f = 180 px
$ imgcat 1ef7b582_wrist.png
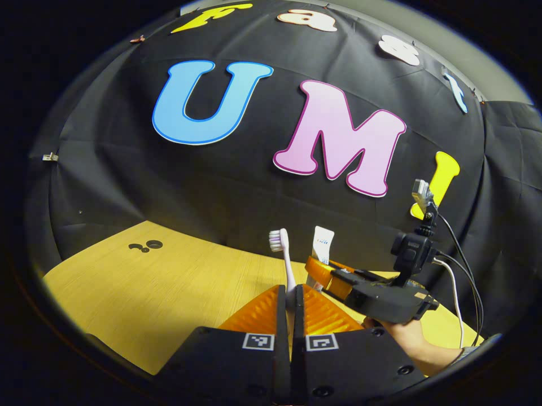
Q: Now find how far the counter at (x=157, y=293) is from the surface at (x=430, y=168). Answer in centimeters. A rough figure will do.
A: 90 centimeters
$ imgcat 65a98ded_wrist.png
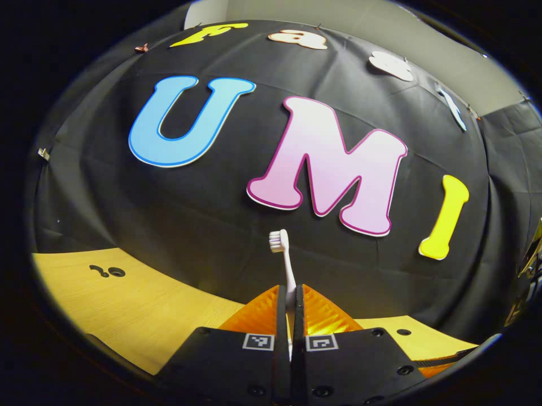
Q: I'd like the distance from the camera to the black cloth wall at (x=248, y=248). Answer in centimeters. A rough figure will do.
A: 39 centimeters
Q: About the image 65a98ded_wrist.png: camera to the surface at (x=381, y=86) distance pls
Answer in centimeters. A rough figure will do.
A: 36 centimeters
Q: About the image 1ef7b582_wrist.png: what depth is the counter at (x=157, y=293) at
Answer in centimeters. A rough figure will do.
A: 29 centimeters
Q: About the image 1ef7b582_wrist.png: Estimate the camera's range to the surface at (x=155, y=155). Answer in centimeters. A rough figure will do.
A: 44 centimeters
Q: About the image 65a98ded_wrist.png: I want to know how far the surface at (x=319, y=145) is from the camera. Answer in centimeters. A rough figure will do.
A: 37 centimeters
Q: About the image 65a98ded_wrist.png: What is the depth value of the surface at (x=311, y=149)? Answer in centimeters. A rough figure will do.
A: 37 centimeters
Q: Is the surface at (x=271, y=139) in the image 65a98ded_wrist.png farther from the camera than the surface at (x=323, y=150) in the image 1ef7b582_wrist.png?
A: no
